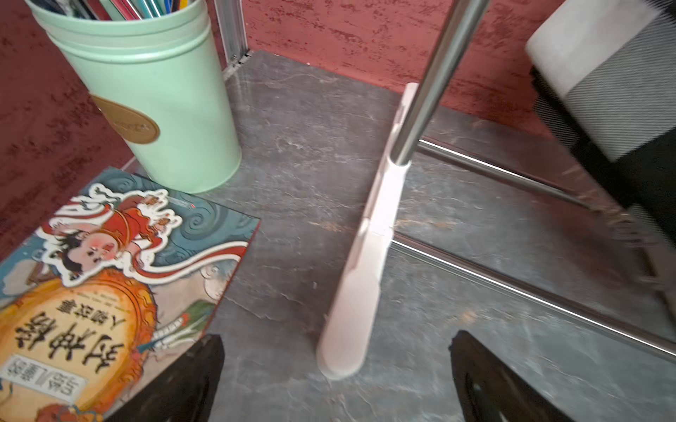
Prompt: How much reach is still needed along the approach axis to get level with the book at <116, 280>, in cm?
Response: 9.5

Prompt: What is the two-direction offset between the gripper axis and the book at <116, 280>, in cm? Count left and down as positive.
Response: 18.9, 5.6

